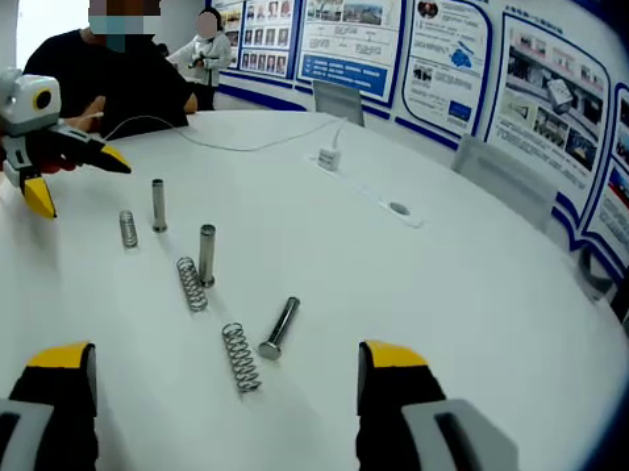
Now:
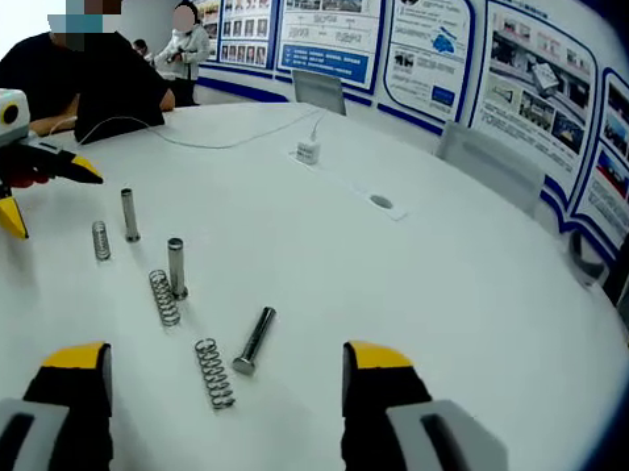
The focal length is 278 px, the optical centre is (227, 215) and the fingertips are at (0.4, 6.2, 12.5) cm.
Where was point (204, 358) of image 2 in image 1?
[230, 342]
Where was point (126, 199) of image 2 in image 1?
[157, 189]
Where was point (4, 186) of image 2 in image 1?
[34, 167]
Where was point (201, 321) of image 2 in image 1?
[227, 308]
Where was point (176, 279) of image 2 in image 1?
[205, 267]
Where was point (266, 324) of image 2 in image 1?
[291, 312]
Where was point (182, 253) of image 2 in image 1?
[213, 240]
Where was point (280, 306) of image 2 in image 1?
[303, 297]
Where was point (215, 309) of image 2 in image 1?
[239, 298]
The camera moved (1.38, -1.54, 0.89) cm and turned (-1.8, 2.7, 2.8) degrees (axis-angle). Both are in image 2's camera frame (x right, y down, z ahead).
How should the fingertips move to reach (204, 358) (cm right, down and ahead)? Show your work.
Same point in image 1: (230, 342)
Lens distortion: too large to triangulate
Estimated depth: about 18.2 cm
Right of the camera: about -1.7 cm
Down from the camera: about 10.3 cm
Offset = (right, down, depth) - fingertips = (-1.7, 10.3, 18.2) - (0.4, 6.2, 12.5) = (-2.1, 4.1, 5.7) cm
Would closing now pinch that exact spot? no
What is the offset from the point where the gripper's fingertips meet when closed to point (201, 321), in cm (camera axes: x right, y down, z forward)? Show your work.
Same point in image 1: (227, 308)
Lens distortion: too large to triangulate
Estimated depth: about 21.0 cm
Right of the camera: about -2.1 cm
Down from the camera: about 8.4 cm
Offset = (right, down, depth) - fingertips = (-2.1, 8.4, 21.0) - (0.4, 6.2, 12.5) = (-2.5, 2.2, 8.5) cm
Would closing now pinch that exact spot? no
